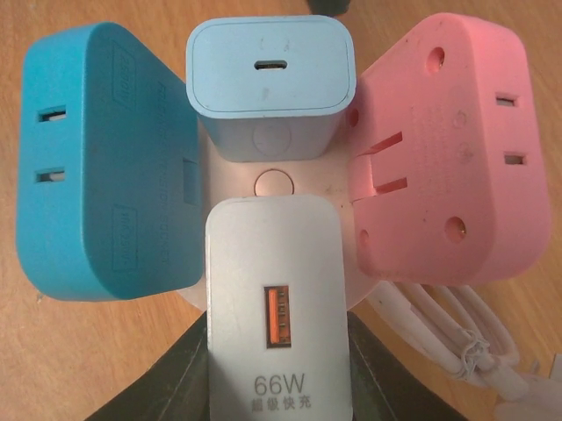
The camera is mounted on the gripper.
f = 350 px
| lens-to-point at column 495, row 265 distance | 7 cm |
| depth to the point at column 46, row 260 | 6 cm |
| the point at column 41, row 58 ↔ the point at column 495, row 265 distance | 10 cm |
| the point at column 41, row 58 camera range | 7 cm |
| est. distance the point at column 211, row 217 to the point at column 473, row 111 | 6 cm |
| the point at column 211, row 217 depth estimate | 8 cm |
